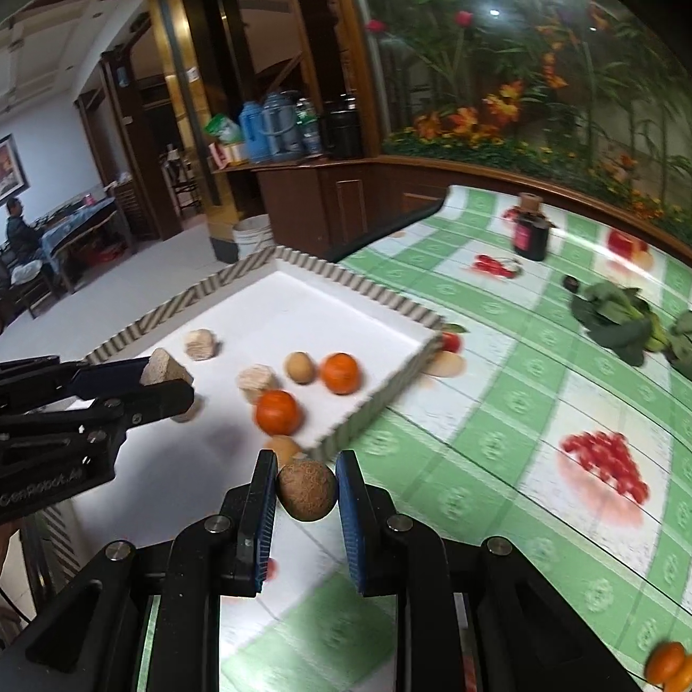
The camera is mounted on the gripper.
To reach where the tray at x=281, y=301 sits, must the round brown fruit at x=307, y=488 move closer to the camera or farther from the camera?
Farther
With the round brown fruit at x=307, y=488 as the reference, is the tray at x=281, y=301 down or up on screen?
Up
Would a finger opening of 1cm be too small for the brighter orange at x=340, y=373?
Yep
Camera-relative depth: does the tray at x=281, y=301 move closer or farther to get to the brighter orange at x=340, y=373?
Closer
